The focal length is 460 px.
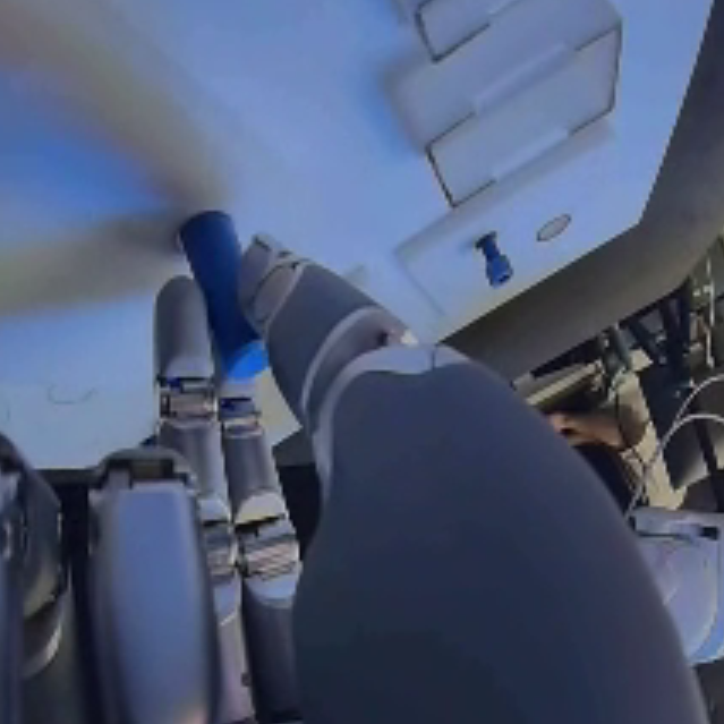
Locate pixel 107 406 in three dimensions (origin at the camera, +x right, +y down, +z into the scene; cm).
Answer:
(-13.0, 1.5, 21.1)

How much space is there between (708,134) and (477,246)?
0.179 m

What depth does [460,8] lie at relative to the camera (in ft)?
0.327

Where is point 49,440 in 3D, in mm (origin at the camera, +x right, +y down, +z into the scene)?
(-166, 28, 206)

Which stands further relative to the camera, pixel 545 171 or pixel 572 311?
pixel 572 311

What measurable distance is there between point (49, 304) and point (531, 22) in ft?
0.526

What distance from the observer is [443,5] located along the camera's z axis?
9.7cm

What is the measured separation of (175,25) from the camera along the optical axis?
87 mm

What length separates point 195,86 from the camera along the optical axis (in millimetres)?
102

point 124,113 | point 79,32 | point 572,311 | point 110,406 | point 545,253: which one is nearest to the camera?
point 79,32

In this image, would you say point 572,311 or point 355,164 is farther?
point 572,311

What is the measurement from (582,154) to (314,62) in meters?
0.137

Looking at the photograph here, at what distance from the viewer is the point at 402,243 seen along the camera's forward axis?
21.2 centimetres

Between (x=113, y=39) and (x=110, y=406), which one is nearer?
(x=113, y=39)

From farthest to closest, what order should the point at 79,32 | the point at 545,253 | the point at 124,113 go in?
the point at 545,253 → the point at 124,113 → the point at 79,32

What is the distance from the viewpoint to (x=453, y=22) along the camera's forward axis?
0.335ft

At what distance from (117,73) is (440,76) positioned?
81mm

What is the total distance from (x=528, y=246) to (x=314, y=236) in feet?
0.461

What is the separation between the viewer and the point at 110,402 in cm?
21.0

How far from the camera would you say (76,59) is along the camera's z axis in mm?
80

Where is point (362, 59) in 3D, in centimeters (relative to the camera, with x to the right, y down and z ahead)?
(0.1, -6.7, 11.8)

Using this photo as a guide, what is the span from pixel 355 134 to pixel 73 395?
0.509 ft

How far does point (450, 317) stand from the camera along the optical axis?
1.037 feet
